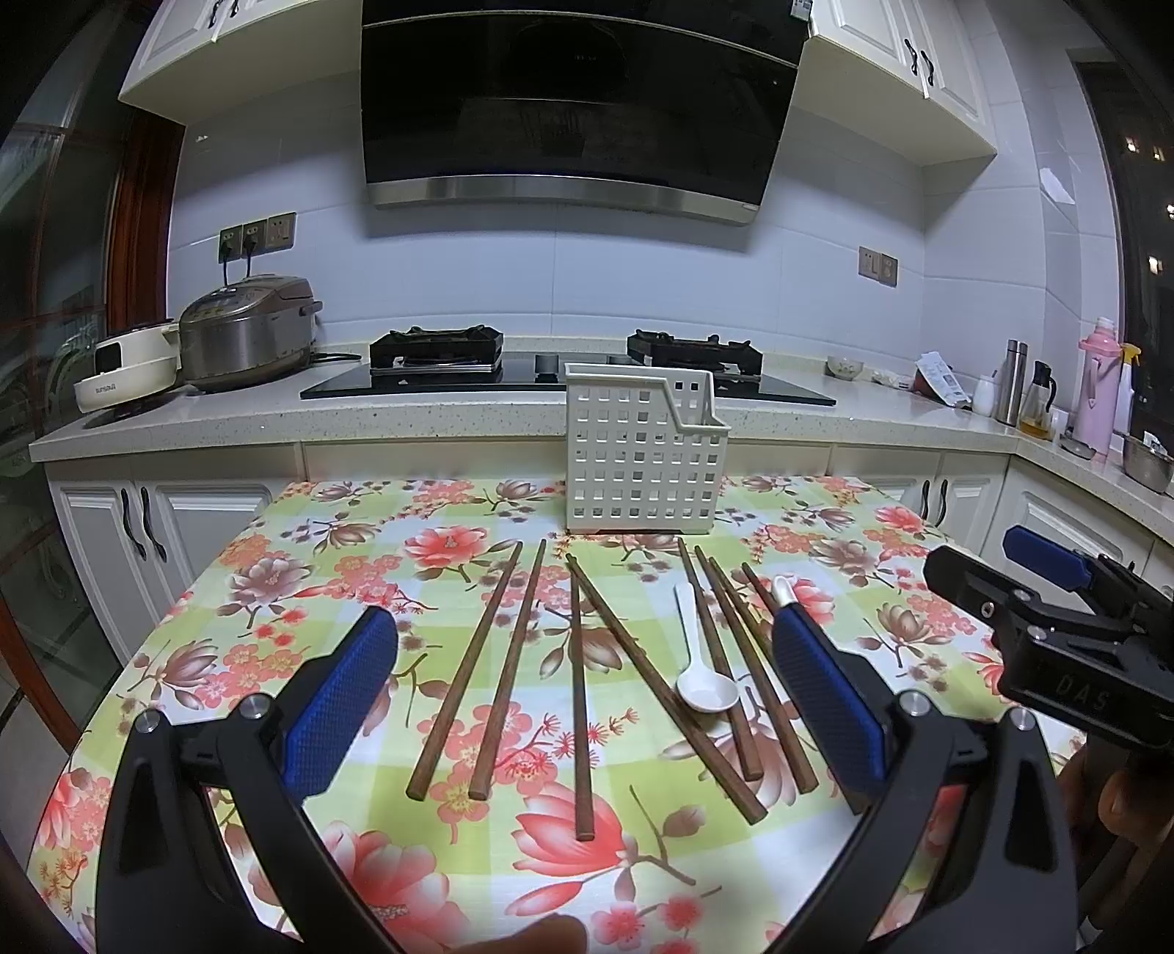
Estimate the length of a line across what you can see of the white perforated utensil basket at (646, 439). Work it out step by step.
Physical span ~ 14.3 cm
Edge pixels: (567, 447), (726, 449)
Span in the image = sqrt((726 - 567)**2 + (449 - 447)**2) = 159 px
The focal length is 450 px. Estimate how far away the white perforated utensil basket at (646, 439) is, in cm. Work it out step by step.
Depth = focal length * physical span / span in the image = 450 * 14.3 / 159 = 40.5 cm
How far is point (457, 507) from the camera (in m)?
0.464
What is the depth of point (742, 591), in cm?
33.6
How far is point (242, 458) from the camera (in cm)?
48.6
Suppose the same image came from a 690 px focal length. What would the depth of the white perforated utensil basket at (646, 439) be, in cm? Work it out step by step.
Depth = focal length * physical span / span in the image = 690 * 14.3 / 159 = 62.1 cm
